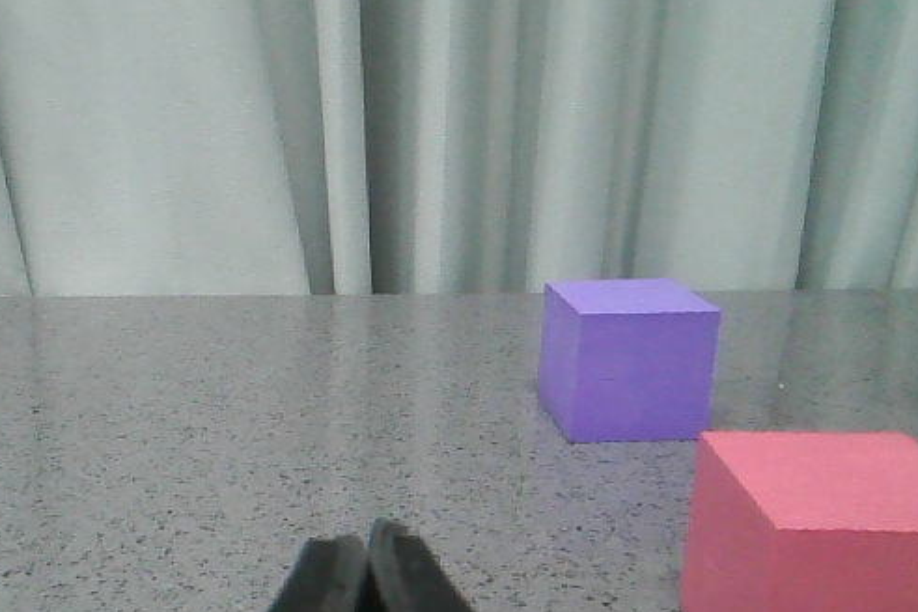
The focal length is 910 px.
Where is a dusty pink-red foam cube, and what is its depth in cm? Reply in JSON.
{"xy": [818, 590], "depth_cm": 21.9}
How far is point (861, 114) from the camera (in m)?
0.635
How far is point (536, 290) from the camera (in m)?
0.672
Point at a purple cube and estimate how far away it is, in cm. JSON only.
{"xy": [627, 361], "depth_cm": 39.3}
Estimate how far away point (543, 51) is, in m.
0.634
